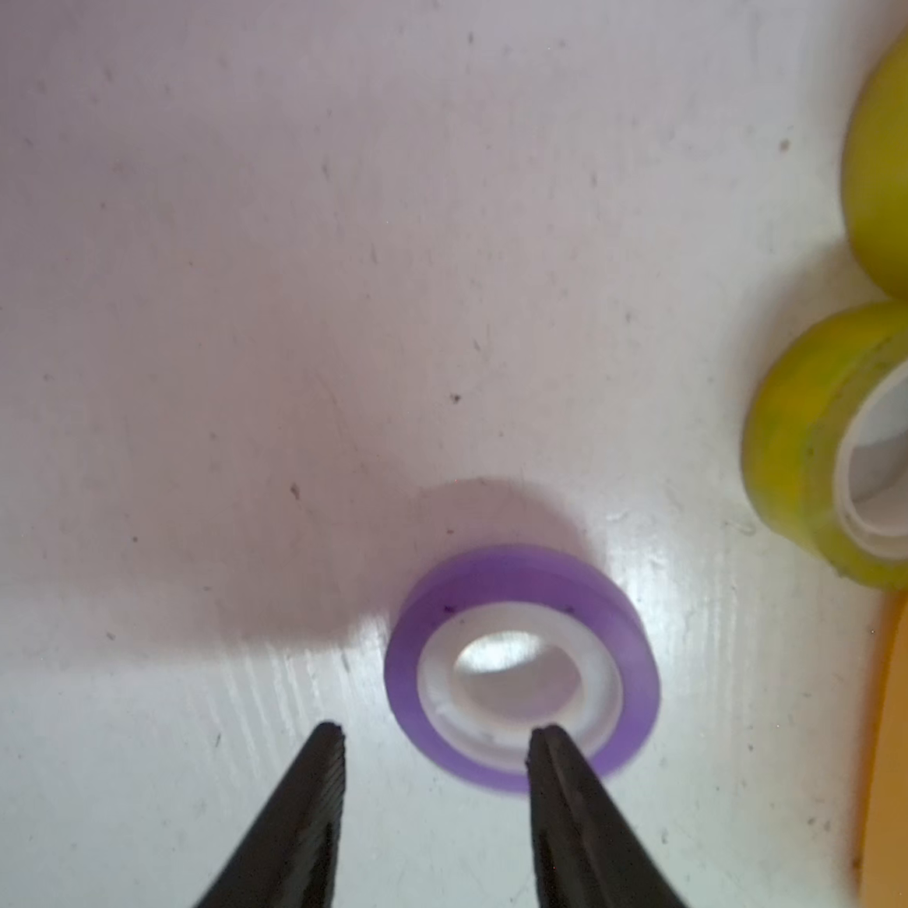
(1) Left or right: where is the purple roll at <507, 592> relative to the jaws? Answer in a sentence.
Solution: The purple roll at <507, 592> is positioned to the gripper's right.
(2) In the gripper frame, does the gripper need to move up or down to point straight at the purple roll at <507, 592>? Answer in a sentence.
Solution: For pointing at the purple roll at <507, 592>, the required vertical shift in gripper coordinates is up.
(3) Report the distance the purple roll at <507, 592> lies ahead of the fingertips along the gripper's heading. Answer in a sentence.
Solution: Projected onto the approach axis, the distance from the fingertips to the purple roll at <507, 592> comes to 1.6 cm.
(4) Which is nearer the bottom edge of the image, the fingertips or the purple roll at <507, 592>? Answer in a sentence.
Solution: The fingertips are nearer the bottom of the image than the purple roll at <507, 592>.
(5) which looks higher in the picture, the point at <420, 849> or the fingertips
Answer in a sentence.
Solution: In the picture, the fingertips appear higher than the point at <420, 849>.
